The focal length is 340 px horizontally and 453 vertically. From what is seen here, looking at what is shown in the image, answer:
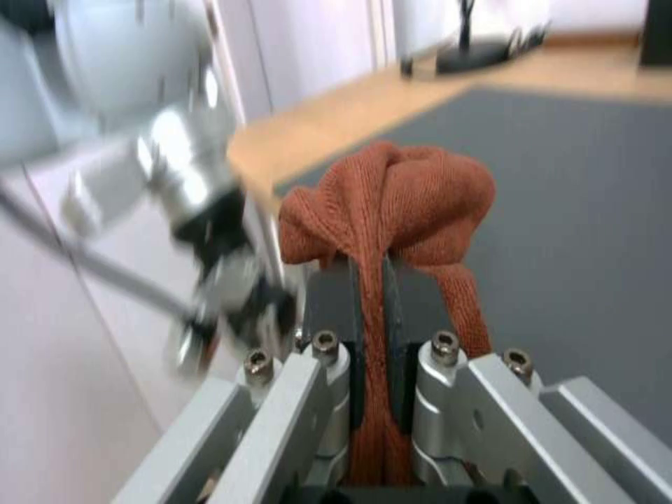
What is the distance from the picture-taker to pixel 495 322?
0.23 metres

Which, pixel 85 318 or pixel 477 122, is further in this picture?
pixel 85 318

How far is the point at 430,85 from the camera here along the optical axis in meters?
0.70

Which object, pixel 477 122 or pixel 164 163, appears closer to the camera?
pixel 164 163

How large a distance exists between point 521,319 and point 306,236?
15.9 cm

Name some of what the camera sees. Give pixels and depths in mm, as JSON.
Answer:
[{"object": "rust-red towel", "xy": [392, 204], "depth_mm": 133}]

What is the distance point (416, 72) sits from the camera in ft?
2.64

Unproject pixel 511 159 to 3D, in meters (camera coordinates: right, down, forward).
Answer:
(0.201, -0.082, 0.391)

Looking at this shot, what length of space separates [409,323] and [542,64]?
72.4cm

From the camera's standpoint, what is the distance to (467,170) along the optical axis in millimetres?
150

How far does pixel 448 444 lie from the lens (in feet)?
0.28

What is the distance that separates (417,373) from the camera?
85 mm

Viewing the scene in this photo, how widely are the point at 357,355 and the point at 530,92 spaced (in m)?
0.59

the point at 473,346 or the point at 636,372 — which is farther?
the point at 636,372

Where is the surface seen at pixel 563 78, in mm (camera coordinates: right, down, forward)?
(379, -221, 565)

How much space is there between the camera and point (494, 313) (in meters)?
0.23

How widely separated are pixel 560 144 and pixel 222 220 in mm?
381

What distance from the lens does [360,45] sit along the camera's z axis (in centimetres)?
89.9
